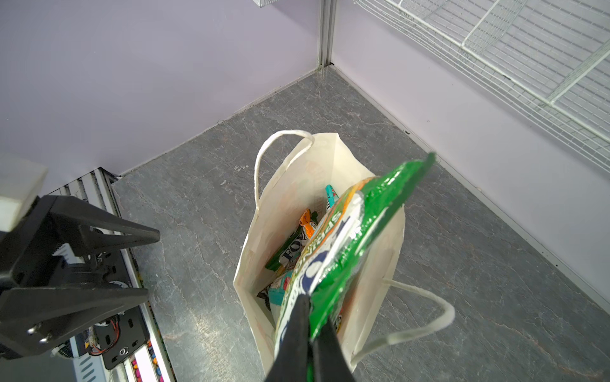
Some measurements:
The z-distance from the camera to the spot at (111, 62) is 42.5 cm.
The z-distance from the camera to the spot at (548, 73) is 33.8 cm.
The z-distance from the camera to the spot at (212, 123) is 66.1 cm.
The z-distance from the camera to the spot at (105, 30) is 38.9 cm.
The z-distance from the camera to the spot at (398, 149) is 57.8 cm.
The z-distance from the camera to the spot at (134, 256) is 46.5 cm.
